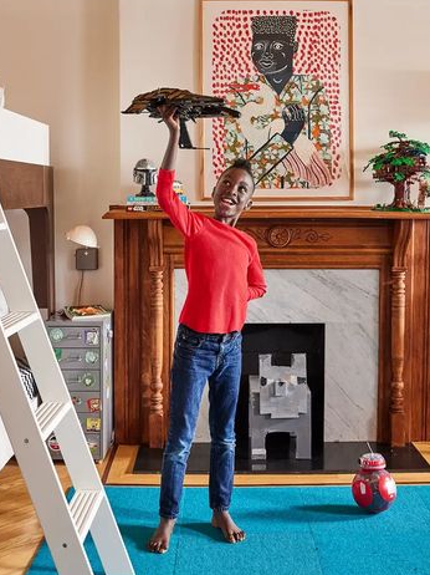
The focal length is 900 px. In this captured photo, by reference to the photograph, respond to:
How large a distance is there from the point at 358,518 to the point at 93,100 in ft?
8.58

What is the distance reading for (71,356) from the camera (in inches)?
178

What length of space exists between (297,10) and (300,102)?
19.0 inches

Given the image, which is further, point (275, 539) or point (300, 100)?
point (300, 100)

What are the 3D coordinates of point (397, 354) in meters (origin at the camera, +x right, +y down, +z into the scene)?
(0.96, 0.35, 4.71)

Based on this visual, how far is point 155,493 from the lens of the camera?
4.06 m

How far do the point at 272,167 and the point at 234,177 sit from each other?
4.87 ft

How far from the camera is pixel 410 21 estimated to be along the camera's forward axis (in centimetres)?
471

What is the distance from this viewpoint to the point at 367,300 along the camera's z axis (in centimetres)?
479

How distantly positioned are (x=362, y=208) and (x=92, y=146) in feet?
4.95

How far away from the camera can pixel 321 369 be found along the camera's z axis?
4831mm

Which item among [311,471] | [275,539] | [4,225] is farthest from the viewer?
[311,471]

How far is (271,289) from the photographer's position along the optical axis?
4772 millimetres

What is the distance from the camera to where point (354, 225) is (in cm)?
471

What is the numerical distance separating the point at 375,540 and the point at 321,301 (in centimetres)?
158

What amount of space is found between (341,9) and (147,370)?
2172 mm

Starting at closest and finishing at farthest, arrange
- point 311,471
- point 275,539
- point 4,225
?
point 4,225, point 275,539, point 311,471

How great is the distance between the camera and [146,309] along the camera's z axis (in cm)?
479

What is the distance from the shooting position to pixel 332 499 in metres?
3.96

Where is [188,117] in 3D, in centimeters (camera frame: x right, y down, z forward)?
(-10, -62, 327)

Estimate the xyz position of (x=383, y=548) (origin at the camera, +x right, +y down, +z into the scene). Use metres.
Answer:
(0.64, 0.99, 3.43)

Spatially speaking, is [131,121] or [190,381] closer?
[190,381]

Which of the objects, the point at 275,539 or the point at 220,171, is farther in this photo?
the point at 220,171
